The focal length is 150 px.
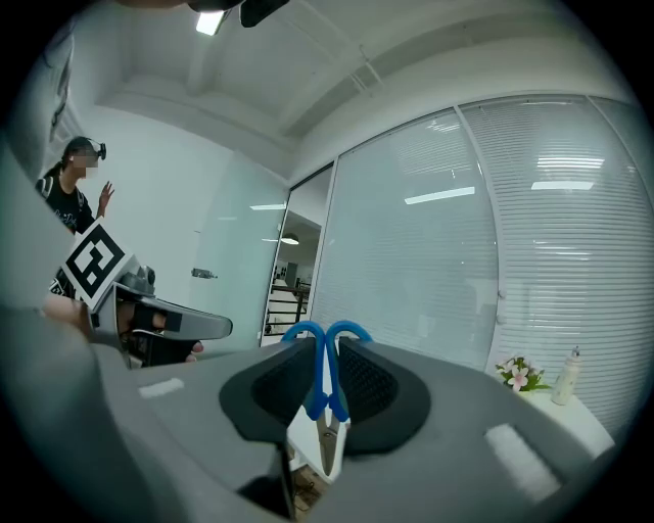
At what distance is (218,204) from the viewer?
1.37m

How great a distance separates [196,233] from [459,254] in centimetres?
200.1

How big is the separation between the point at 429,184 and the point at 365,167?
0.59 m

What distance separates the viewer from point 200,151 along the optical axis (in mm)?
1144

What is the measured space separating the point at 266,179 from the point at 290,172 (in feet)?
2.14

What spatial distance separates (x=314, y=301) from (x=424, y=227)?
0.94m

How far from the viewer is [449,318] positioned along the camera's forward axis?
56.2 cm

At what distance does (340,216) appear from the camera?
122.5 cm

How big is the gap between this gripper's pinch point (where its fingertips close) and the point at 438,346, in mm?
764

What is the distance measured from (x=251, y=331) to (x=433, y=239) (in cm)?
207.5

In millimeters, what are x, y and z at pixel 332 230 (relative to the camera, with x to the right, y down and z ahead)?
(48, -255, 1257)

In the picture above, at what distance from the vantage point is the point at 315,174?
1.77 m

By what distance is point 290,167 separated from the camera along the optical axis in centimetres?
238.6

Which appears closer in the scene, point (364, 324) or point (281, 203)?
point (364, 324)

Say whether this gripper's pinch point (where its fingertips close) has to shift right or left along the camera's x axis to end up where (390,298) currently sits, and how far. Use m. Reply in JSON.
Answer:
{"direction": "right", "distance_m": 0.355}

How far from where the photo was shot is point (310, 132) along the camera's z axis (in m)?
2.24

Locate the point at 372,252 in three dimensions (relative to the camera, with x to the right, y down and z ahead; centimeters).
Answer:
(28.5, -5.2, 94.2)

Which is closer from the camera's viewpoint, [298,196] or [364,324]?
[364,324]

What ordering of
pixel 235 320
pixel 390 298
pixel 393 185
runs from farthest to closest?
pixel 235 320
pixel 393 185
pixel 390 298

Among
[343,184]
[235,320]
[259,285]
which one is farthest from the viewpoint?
[259,285]

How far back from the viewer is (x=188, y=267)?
3.884ft

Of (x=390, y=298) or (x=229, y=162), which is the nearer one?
(x=390, y=298)

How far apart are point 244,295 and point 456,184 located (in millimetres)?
2116

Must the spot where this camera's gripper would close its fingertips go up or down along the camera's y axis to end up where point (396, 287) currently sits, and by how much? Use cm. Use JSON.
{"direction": "down", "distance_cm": 8.9}

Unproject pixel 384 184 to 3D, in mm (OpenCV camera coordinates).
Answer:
(403, -536, 975)

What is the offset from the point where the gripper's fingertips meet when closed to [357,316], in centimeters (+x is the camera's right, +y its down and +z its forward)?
(19.4, 28.7, 80.8)

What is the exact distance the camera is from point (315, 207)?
2586 mm
